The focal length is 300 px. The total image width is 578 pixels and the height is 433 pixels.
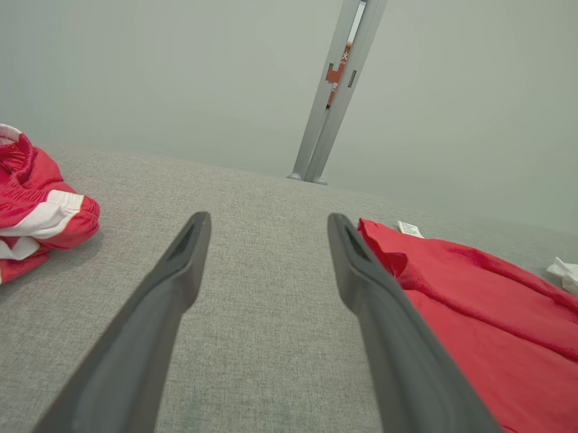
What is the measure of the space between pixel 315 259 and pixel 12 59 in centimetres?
72.6

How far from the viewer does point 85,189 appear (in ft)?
0.894

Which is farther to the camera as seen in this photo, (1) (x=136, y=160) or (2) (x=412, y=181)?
(2) (x=412, y=181)

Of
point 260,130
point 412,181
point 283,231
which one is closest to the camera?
point 283,231

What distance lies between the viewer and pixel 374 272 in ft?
0.265

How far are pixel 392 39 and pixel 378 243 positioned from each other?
50.2 cm

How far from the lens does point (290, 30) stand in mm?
560

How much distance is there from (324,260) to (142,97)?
21.77 inches

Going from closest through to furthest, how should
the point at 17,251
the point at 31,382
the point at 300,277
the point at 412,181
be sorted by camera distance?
the point at 31,382
the point at 17,251
the point at 300,277
the point at 412,181

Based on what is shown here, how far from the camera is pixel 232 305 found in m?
0.211

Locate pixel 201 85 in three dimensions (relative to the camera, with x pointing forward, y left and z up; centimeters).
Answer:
(59.5, 18.2, 27.7)

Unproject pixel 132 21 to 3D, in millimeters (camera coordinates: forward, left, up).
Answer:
(513, 296, 374)

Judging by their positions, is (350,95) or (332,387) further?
(350,95)

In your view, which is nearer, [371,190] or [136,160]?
[136,160]

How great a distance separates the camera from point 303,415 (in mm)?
169

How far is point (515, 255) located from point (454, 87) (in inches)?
16.77

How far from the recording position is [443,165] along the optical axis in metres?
0.758

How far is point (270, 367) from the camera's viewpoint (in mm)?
185

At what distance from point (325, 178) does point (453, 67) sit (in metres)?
0.355

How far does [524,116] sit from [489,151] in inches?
4.02

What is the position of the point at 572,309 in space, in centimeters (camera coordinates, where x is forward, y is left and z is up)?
(28.7, -26.2, -8.6)

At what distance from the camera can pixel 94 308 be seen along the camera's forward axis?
0.178 m

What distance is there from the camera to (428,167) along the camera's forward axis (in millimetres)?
758
